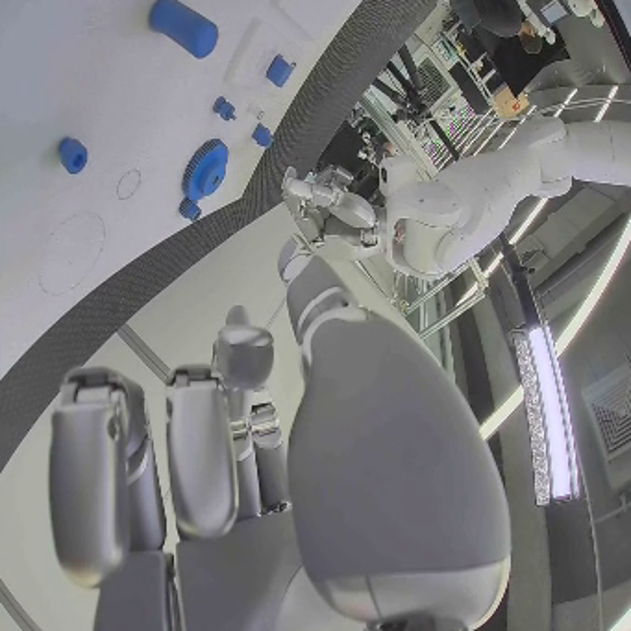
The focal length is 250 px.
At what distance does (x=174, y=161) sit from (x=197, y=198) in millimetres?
57

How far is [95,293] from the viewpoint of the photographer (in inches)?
7.95

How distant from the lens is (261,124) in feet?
0.99

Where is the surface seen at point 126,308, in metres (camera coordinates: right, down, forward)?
(-0.262, -0.017, 0.290)

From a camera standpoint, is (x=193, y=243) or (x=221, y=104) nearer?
(x=221, y=104)

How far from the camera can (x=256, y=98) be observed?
0.820 ft

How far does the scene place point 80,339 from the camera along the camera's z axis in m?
0.21

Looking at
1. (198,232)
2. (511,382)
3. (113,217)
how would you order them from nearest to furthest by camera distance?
(113,217), (198,232), (511,382)

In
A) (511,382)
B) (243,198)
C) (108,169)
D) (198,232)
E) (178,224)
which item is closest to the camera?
(108,169)

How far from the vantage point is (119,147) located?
0.433 ft

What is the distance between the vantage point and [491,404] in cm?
204.7

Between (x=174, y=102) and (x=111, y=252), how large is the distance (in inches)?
5.00

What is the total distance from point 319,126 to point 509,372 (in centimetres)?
254.1

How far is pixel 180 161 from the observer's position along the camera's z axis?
212 millimetres

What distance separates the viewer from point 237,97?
0.22 m

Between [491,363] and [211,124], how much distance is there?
9.482 ft

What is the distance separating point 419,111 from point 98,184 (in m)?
0.86

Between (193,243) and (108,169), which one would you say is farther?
(193,243)

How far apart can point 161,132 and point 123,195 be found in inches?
2.05

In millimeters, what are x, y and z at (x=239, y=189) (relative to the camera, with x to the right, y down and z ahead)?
(-127, -177, 405)

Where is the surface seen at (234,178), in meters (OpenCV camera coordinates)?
(-0.120, -0.169, 0.351)

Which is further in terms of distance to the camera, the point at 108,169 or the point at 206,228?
the point at 206,228

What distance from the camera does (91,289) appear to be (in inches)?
7.46
